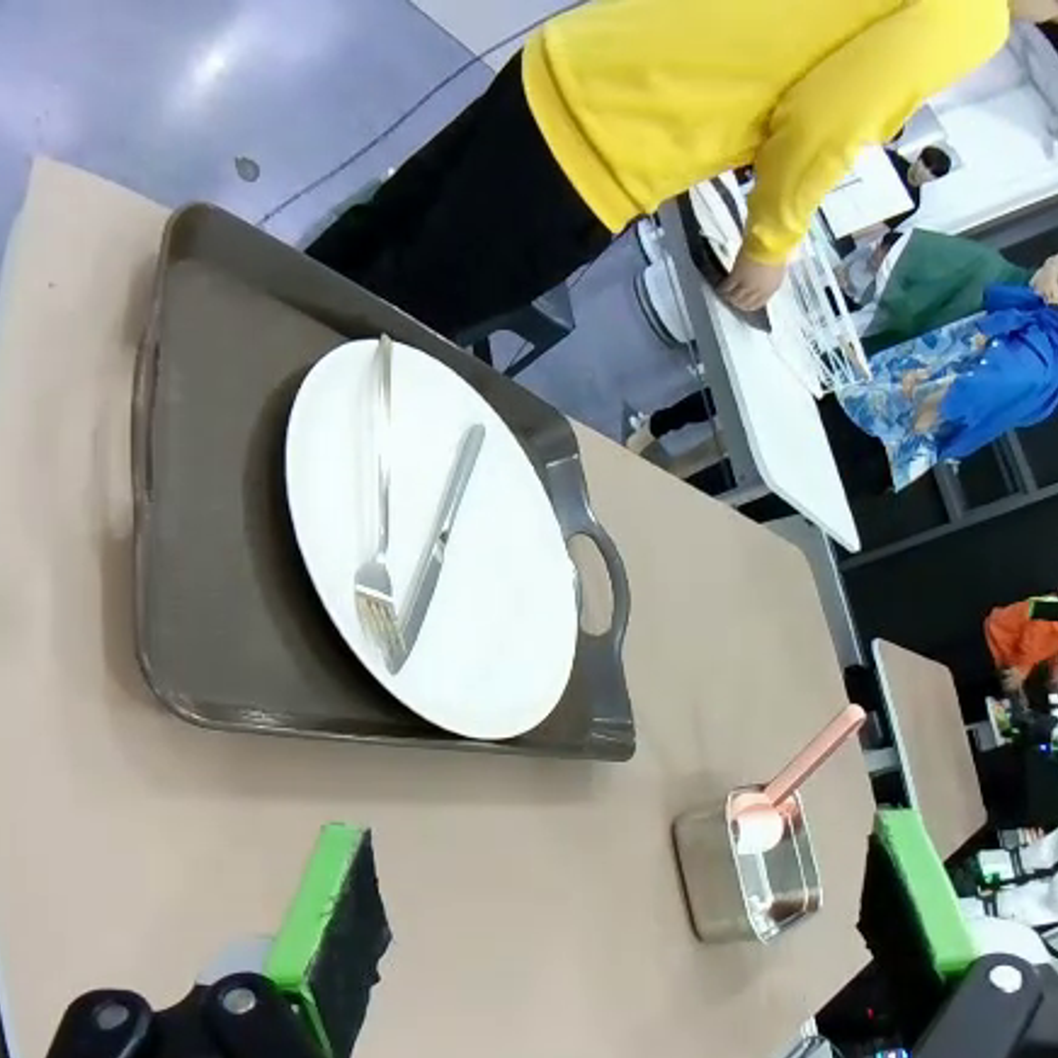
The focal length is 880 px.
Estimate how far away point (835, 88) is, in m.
0.875
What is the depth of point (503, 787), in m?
0.525
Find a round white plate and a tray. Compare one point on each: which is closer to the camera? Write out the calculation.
Round white plate: pixel (491, 666), depth ~ 52.8 cm
Tray: pixel (241, 653), depth ~ 38.6 cm
Depths: 38.6 < 52.8
Answer: tray
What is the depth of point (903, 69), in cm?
84.0
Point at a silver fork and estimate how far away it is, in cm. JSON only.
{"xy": [372, 583], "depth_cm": 46.3}
